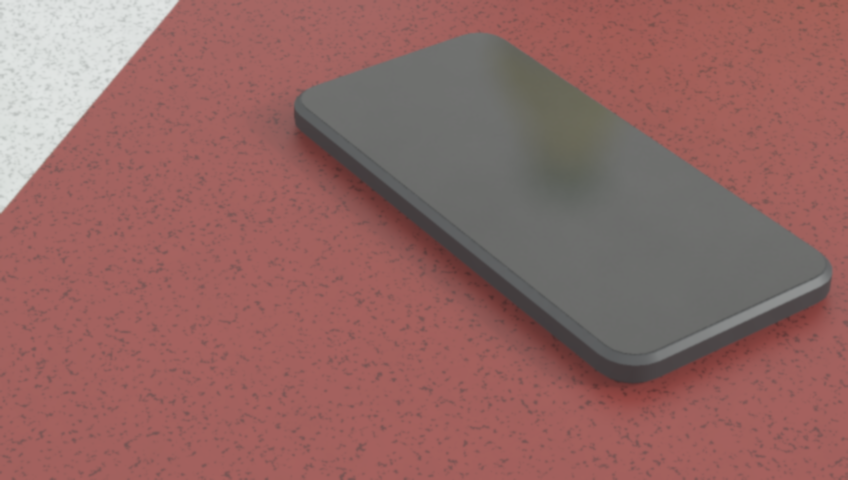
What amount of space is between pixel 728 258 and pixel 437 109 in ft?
0.319

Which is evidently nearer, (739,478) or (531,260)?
(739,478)

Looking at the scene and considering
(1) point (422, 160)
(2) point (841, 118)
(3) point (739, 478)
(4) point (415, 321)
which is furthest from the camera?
(2) point (841, 118)

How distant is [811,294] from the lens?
1.618 ft

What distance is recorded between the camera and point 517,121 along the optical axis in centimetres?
55.0

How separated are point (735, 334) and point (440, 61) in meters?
0.136

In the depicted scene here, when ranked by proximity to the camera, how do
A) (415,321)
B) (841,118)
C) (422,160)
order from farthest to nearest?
(841,118) → (422,160) → (415,321)

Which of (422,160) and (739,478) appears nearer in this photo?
(739,478)

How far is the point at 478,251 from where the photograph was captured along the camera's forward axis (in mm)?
502

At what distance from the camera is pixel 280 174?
54.2 centimetres

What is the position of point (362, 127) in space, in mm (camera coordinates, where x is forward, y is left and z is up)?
(546, 16, 30)

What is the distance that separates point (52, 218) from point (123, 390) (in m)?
0.073

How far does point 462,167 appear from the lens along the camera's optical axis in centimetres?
53.1

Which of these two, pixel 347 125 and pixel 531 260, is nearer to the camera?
pixel 531 260

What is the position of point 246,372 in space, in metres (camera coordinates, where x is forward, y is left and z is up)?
(0.474, 0.041, -0.030)

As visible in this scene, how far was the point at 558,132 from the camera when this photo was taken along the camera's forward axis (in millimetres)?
546

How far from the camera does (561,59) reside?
59.4 centimetres

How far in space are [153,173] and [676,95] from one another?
0.148 meters

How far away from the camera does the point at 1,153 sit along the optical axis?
6.545ft

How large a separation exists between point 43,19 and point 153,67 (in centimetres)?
167.0

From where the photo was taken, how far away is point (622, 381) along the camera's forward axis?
47.1cm

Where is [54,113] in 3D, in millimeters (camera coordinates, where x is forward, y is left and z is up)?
(2057, 368, 126)
